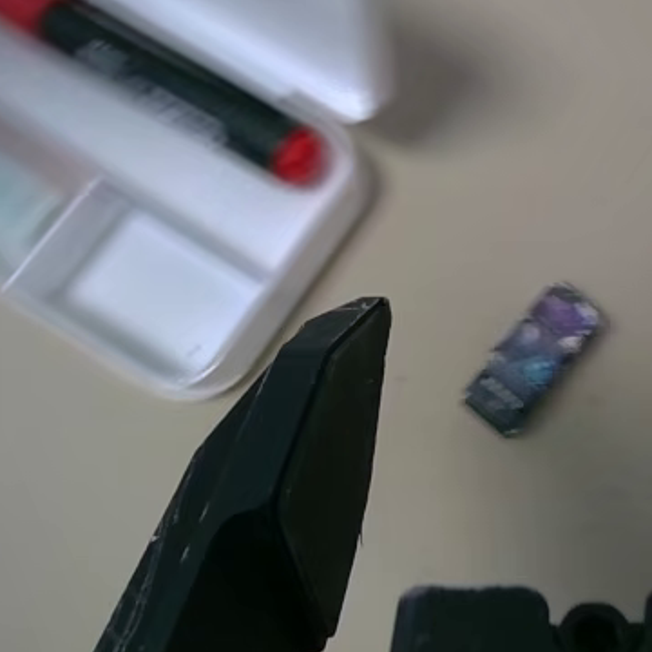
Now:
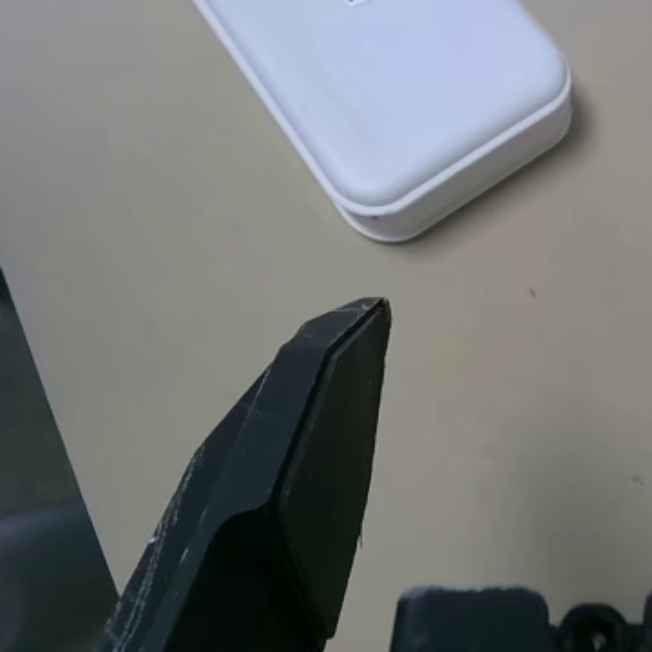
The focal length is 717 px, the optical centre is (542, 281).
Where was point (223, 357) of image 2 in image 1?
[77, 610]
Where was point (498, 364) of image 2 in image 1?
[393, 476]
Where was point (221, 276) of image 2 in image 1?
[35, 517]
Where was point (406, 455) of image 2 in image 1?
hidden
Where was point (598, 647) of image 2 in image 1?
on the gripper
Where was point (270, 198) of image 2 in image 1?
[56, 401]
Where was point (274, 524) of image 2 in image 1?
on the gripper
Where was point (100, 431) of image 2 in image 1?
out of view
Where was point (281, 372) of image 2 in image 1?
on the gripper
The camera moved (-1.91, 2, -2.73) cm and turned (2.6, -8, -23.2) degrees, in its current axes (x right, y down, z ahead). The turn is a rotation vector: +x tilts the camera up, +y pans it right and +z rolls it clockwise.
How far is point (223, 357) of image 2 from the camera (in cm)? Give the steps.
Match in image 1: (77, 610)
Lens distortion: too large to triangulate
Estimated depth ≈ 22.0 cm
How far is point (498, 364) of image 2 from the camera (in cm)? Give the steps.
Match in image 1: (393, 476)
Lens distortion: small
With the camera's turn undone = (393, 476) rotated by (-2.6, 8, 23.2) degrees = (422, 451)
Parallax in y = 451 − 364 = 87 px
Pixels from centre = 451 − 281 = 170 px
Depth = (focal length × move down − pixels from centre × move ahead) / parallax = (717 × 2 − 170 × (-2.73)) / 87 = (1434 − (-464.1)) / 87 = 1898.1 / 87 = 21.8 cm
